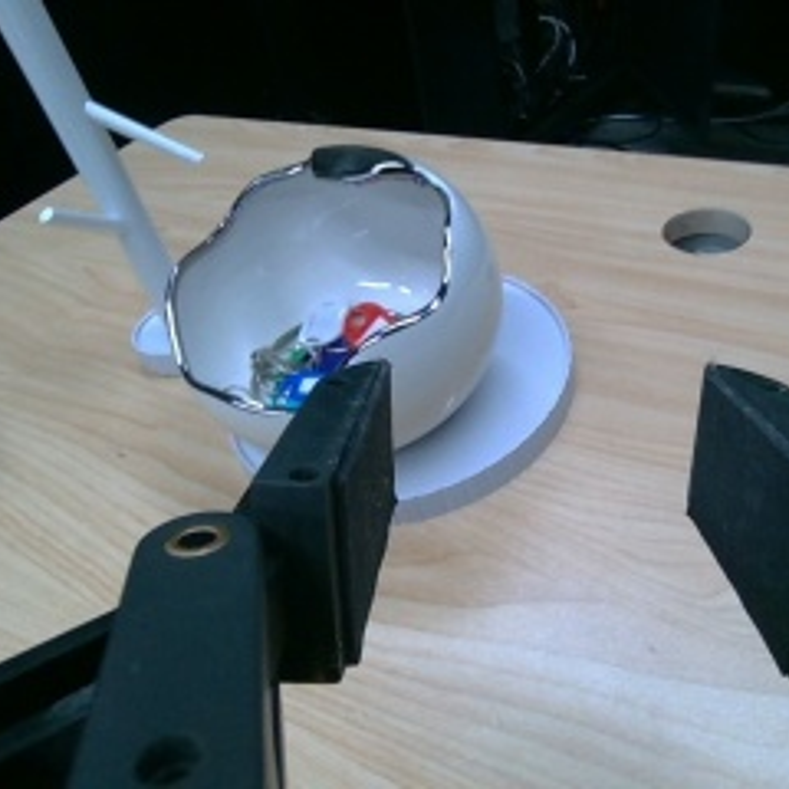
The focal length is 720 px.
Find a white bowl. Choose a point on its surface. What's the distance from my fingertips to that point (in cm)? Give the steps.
Where the fingertips would meet: pixel (541, 435), depth: about 11.2 cm
White bowl: pixel (350, 235), depth: about 33.4 cm
Forward = object depth - fingertip depth = 33.4 - 11.2 = 22.2 cm
Right of the fingertips: about -7.2 cm
Down from the fingertips: about -8.1 cm
Total distance = sqrt(forward^2 + right^2 + down^2) = sqrt(22.2^2 + (-7.2)^2 + (-8.1)^2) = 24.7 cm
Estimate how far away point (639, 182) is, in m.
0.468
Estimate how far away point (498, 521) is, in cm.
29.0
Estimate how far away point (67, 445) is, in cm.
36.7
